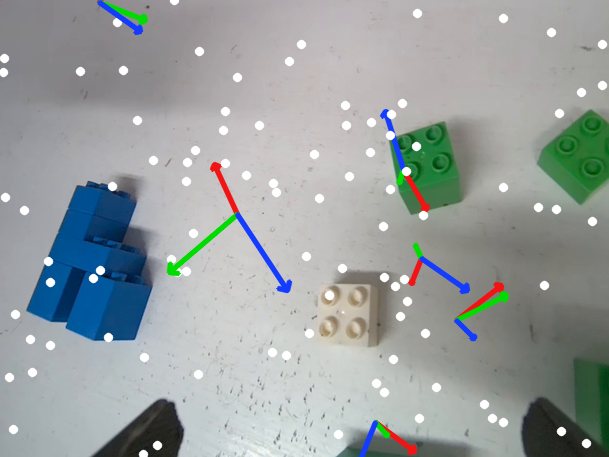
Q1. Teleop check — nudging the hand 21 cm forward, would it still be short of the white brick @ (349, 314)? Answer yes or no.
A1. no

